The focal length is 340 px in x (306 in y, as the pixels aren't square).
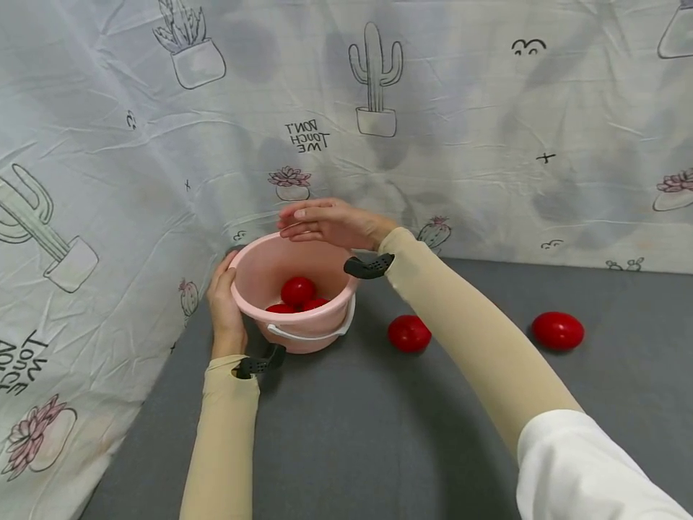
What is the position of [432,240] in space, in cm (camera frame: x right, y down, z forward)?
(17.1, -4.3, 69.2)

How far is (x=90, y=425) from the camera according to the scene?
0.393m

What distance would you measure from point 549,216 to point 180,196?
2.082 ft

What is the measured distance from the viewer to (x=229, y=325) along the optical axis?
1.412ft

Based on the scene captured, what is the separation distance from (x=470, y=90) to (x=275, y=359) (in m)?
0.482

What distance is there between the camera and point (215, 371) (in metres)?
0.409

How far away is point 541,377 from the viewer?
1.044 ft

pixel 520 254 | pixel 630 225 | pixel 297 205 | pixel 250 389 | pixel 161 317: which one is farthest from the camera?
pixel 520 254

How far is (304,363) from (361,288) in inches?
7.32

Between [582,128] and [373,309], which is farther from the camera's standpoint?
[373,309]

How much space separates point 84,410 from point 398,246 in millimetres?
440

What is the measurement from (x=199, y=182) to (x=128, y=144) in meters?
0.206

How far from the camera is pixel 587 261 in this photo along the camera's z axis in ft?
2.289

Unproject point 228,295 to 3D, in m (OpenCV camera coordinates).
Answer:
(-0.158, 0.053, 0.437)

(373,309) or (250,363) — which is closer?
(250,363)

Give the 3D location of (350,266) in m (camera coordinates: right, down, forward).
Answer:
(0.005, 0.009, 0.441)

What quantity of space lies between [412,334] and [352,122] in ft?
1.241

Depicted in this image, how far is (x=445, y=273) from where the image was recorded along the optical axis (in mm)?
395

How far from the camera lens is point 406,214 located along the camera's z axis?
65.5cm

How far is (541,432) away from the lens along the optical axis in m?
0.268

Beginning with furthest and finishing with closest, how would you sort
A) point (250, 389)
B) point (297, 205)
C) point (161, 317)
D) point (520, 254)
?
point (520, 254) → point (161, 317) → point (297, 205) → point (250, 389)

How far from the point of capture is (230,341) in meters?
0.427

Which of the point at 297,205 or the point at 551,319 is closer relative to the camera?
the point at 297,205
